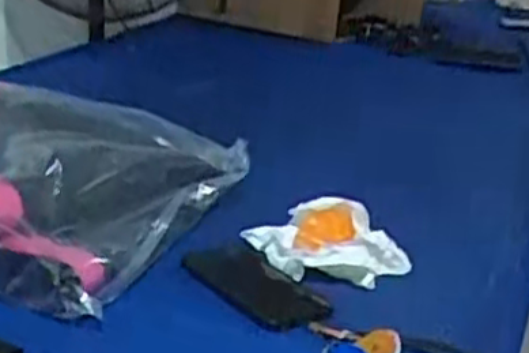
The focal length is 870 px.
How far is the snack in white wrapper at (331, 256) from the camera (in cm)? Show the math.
Edge pixels: (239, 235), (407, 255)
Real size ≈ 17.3 cm
Size in pixels = √((407 - 239)² + (255 - 235)²) = 169 px
Distance from the camera = focal length · real size / size in pixels = 870 · 17.3 / 169 = 89.1 cm
